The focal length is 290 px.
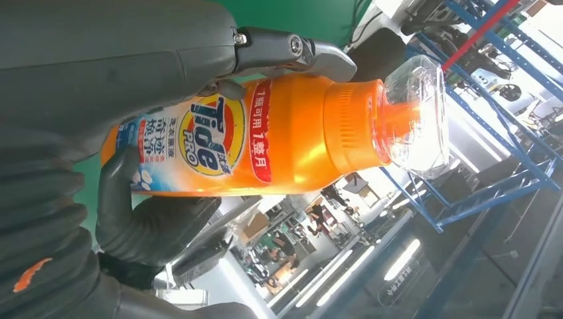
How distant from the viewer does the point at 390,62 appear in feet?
2.874

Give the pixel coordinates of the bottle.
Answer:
(279, 139)

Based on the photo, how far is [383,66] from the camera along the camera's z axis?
872 mm
